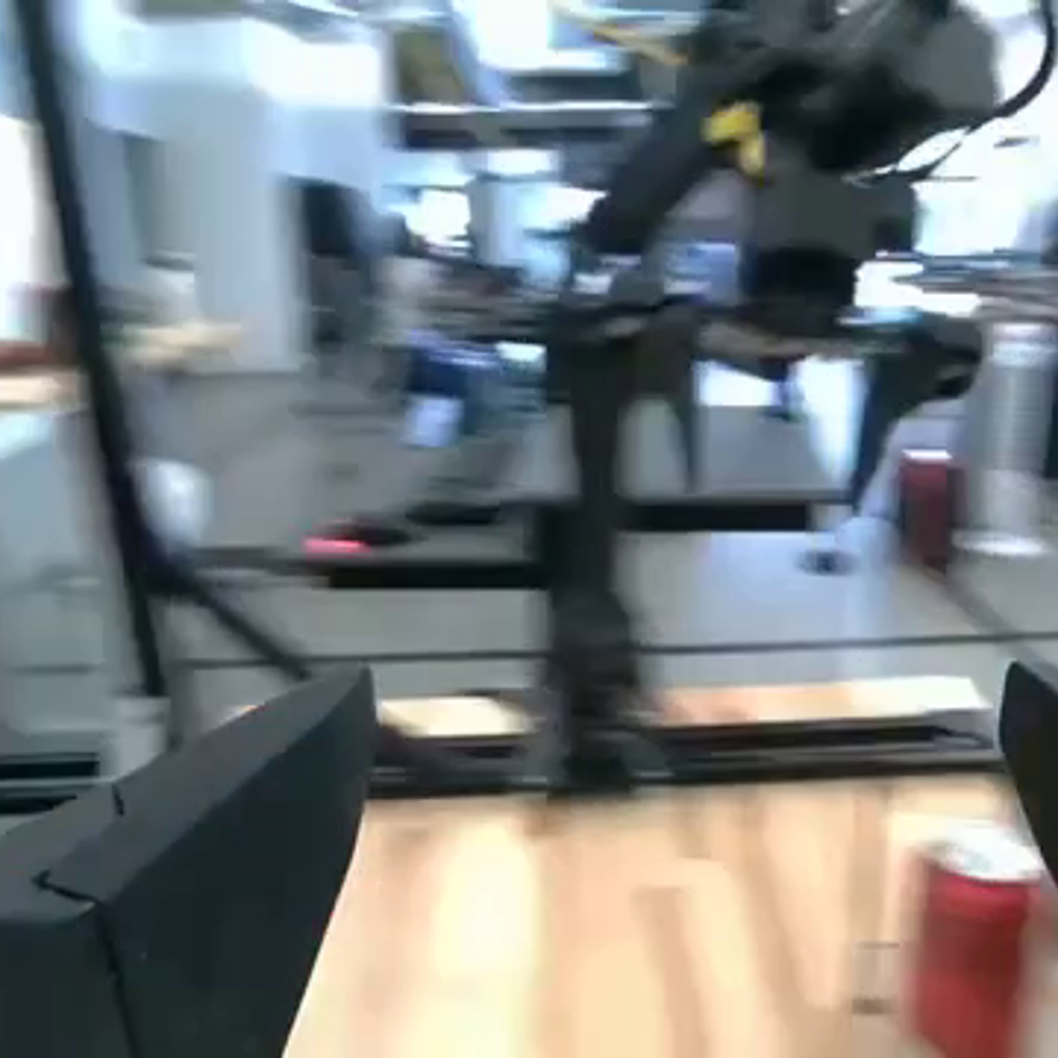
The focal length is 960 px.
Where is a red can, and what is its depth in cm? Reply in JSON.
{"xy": [980, 868], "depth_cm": 47.2}
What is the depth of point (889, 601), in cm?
333.6
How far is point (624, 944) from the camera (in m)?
0.658
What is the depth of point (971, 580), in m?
3.494
